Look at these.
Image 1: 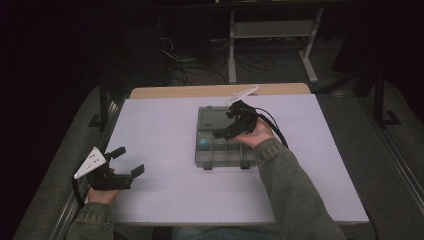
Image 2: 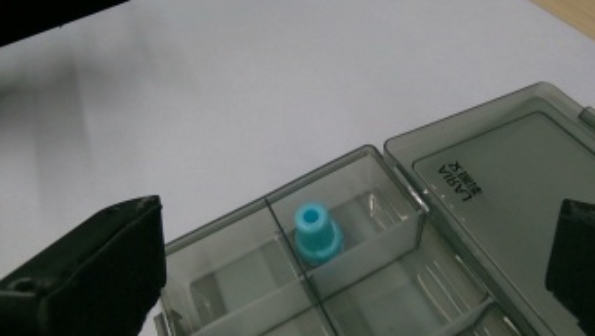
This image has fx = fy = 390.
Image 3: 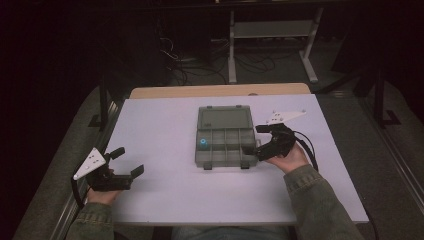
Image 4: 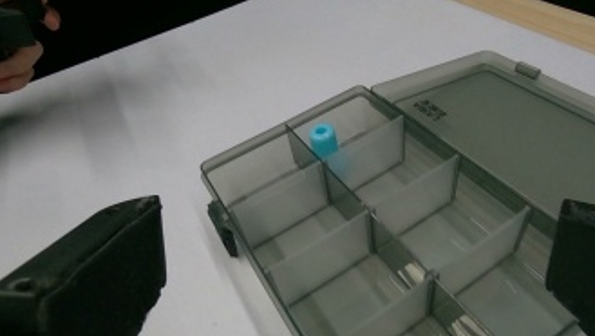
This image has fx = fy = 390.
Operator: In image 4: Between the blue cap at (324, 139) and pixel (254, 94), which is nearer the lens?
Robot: The blue cap at (324, 139).
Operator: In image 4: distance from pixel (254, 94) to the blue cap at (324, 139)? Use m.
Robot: 0.147 m.
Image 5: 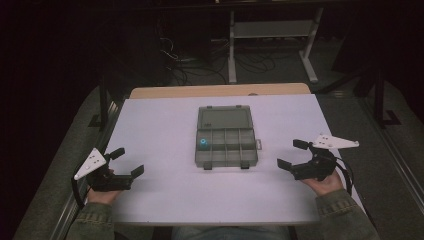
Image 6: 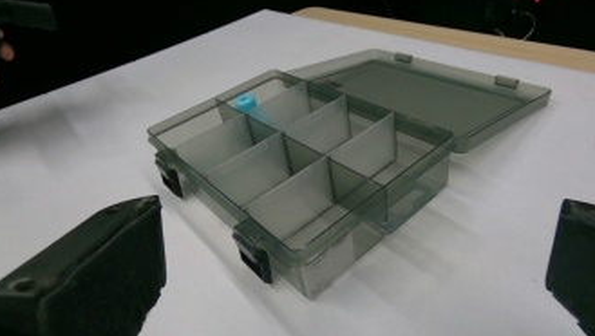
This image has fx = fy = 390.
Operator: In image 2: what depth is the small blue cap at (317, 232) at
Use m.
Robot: 0.194 m.
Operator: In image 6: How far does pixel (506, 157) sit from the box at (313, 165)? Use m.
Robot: 0.143 m.
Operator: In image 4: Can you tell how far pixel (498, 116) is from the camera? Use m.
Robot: 0.291 m.
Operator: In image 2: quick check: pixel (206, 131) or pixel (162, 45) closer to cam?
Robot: Pixel (206, 131).
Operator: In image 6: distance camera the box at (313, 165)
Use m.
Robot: 0.240 m.
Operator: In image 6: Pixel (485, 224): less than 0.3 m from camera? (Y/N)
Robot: Y.
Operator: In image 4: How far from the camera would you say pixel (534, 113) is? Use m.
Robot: 0.287 m.
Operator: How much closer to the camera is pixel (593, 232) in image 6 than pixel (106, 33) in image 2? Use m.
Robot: 0.340 m.
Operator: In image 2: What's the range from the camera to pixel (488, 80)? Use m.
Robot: 0.281 m.
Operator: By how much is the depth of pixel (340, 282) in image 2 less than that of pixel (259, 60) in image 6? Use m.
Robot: 0.319 m.
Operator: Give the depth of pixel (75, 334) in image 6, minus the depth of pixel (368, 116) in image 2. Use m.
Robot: -0.221 m.
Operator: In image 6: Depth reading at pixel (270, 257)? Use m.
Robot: 0.223 m.
